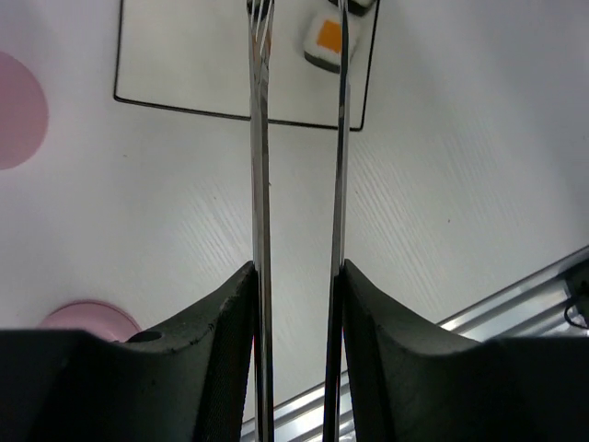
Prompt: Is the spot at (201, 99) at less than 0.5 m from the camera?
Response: Yes

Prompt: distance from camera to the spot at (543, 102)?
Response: 0.340 m

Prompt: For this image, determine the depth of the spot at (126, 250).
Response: 0.344 m

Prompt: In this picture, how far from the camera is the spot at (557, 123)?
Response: 0.344 m

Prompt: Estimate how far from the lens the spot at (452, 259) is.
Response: 0.360 m

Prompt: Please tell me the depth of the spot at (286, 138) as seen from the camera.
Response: 0.334 m

